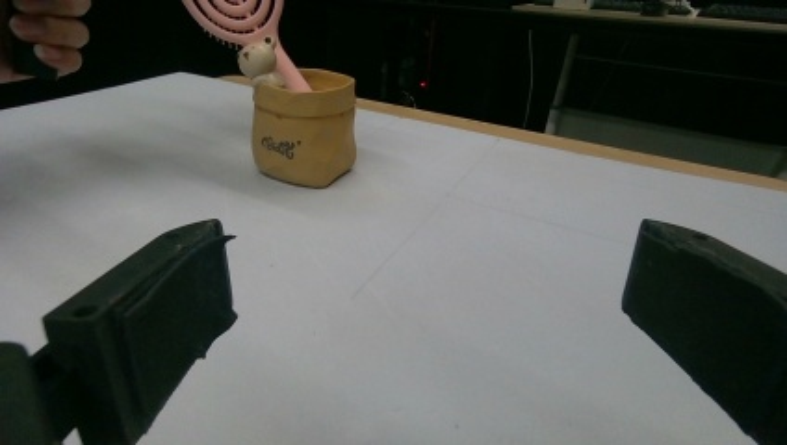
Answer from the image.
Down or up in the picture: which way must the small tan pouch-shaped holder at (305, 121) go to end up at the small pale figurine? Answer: up
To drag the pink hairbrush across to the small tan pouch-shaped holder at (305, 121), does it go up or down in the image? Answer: down
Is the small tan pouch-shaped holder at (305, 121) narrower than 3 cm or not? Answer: no
